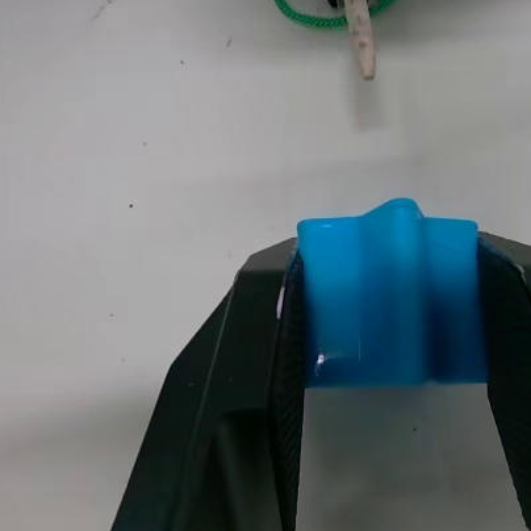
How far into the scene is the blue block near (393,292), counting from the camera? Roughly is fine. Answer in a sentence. The range from the camera to the blue block near (393,292) is 8 centimetres.
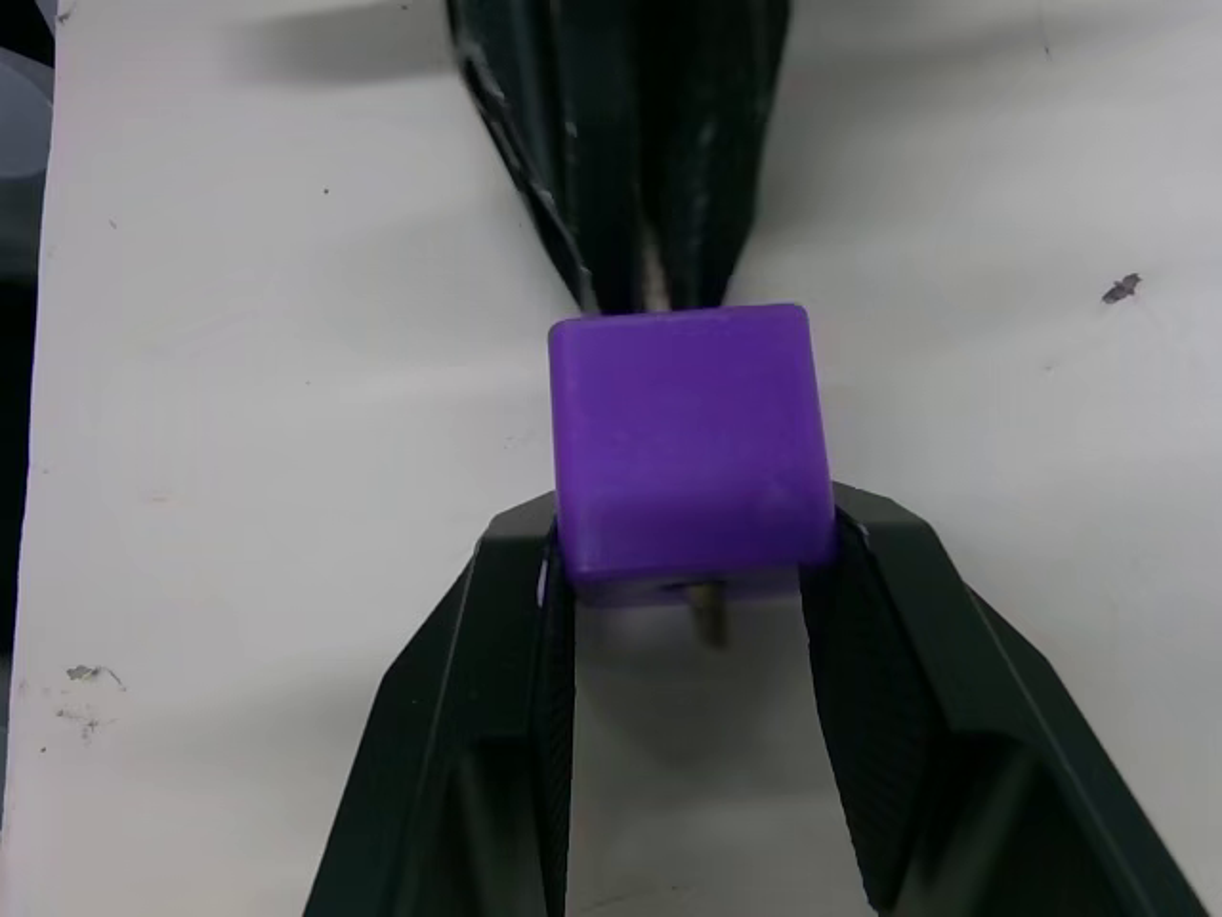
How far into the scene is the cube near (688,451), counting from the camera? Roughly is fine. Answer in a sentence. The range from the camera to the cube near (688,451) is 8 centimetres.
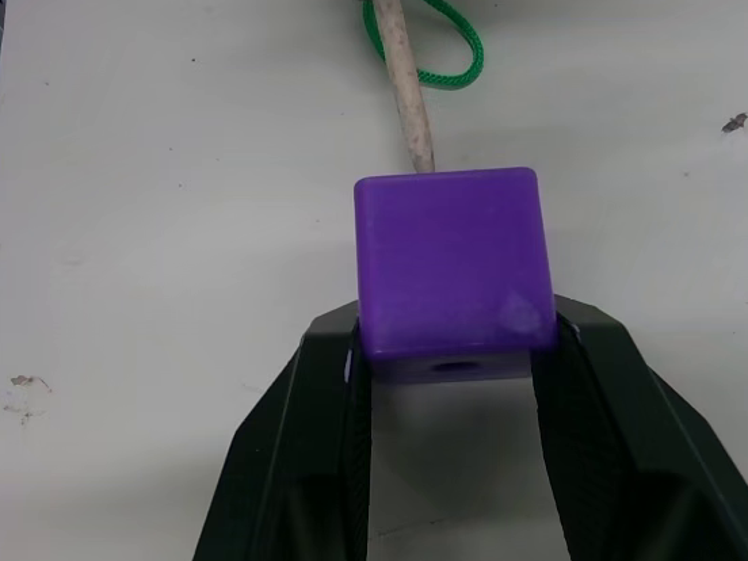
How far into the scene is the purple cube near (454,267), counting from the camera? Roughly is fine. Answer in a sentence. The range from the camera to the purple cube near (454,267) is 8 centimetres.
